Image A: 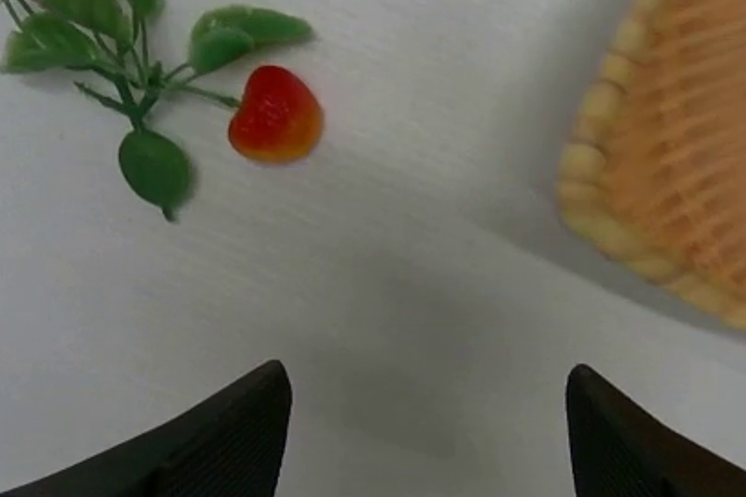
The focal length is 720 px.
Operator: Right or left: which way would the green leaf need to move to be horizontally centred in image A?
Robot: right
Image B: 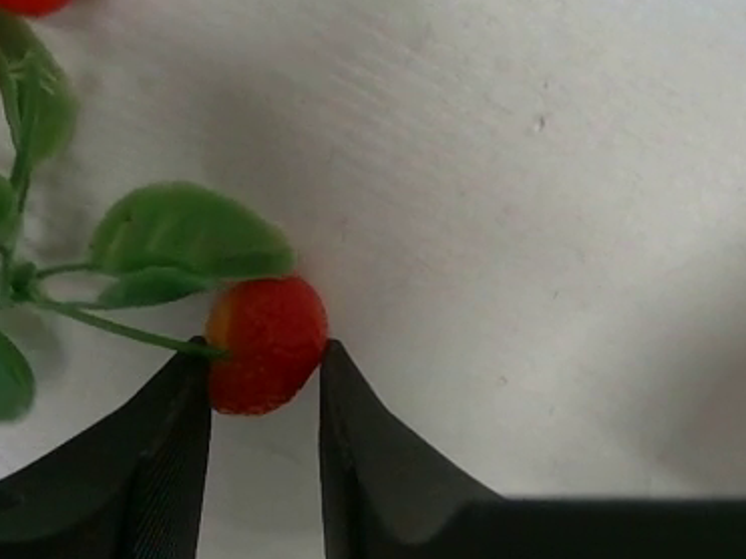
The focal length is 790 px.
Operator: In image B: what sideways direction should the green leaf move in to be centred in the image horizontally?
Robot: right
